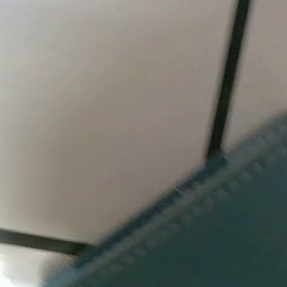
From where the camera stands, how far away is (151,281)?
0.108 metres

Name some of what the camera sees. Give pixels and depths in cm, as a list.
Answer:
- card holder (275, 276): 10.7 cm

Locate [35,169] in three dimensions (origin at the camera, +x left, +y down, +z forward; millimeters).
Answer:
(26, 6, 116)

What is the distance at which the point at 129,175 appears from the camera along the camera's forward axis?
4.55 inches

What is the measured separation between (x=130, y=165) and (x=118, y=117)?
12 mm

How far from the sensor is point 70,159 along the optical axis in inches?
4.54

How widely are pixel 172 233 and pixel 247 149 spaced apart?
25 mm

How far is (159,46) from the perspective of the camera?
0.111m

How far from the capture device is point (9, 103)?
11.3cm

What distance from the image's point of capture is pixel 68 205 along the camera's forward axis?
4.61 inches

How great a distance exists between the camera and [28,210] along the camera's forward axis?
117 mm

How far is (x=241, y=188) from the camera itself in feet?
0.344

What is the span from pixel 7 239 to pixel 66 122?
0.033m

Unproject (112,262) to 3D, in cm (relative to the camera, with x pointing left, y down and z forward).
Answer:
(0.7, 2.7, 10.8)
